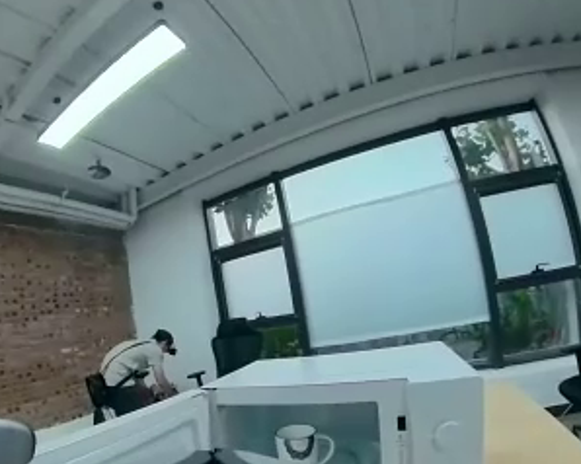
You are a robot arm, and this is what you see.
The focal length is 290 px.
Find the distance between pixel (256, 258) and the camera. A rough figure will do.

approx. 303 cm

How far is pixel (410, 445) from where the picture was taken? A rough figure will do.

approx. 35 cm

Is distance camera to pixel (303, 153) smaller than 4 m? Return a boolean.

true

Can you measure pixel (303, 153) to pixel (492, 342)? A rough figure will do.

approx. 236 cm

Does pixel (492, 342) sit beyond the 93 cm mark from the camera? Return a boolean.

true

